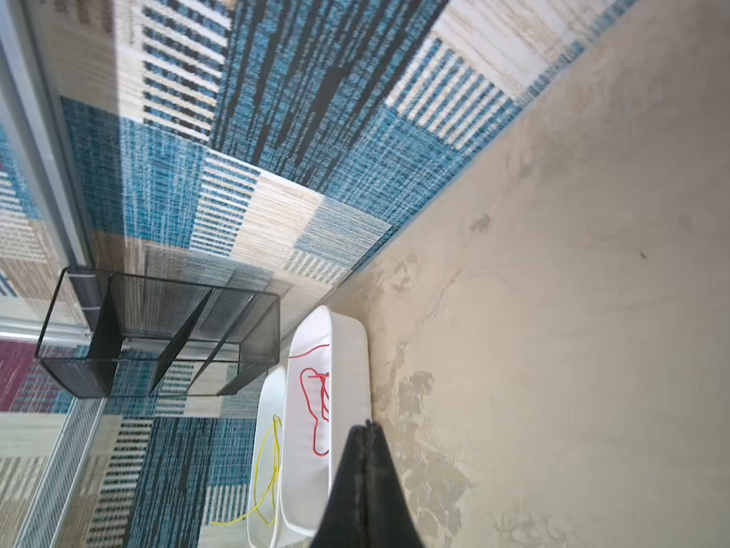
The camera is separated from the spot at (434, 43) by 26.4 centimeters.
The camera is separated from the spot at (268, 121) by 32.1 centimeters.
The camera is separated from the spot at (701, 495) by 14.9 centimeters.
